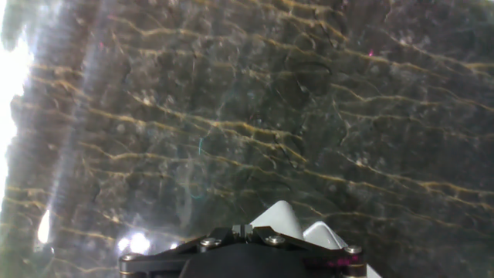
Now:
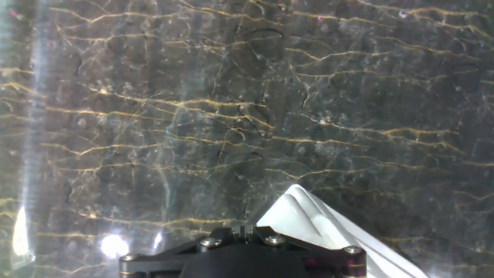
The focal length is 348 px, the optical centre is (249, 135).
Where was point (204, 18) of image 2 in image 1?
[254, 44]
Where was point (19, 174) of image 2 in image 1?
[53, 168]
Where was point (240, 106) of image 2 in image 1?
[276, 135]
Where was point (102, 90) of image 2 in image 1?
[145, 100]
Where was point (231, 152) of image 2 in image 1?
[260, 179]
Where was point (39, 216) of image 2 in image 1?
[65, 211]
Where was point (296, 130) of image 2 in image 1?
[330, 167]
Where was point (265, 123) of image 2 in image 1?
[298, 155]
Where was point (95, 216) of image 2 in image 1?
[117, 220]
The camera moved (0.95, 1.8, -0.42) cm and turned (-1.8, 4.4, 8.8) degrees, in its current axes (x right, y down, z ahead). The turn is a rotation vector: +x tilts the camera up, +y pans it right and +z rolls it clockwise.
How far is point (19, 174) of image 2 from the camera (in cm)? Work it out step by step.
Same point in image 1: (53, 168)
Lens distortion: small
Corrected for the turn = (53, 168) rotated by (1.8, -4.4, -8.8) degrees = (24, 191)
Shift in y = 191 - 174 = 17 px
Pixels from centre = 191 - 135 = 56 px
Depth = (focal length * move down - pixels from centre * move ahead) / shift = (348 * 1.8 - 56 * (-0.42)) / 17 = (626.4 - (-23.52)) / 17 = 649.92 / 17 = 38.2 cm
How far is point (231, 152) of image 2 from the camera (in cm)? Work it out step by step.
Same point in image 1: (260, 179)
Lens distortion: small
Corrected for the turn = (260, 179) rotated by (1.8, -4.4, -8.8) degrees = (239, 168)
Shift in y = 168 - 152 = 16 px
Pixels from centre = 168 - 135 = 33 px
Depth = (focal length * move down - pixels from centre * move ahead) / shift = (348 * 1.8 - 33 * (-0.42)) / 16 = (626.4 - (-13.86)) / 16 = 640.26 / 16 = 40.0 cm
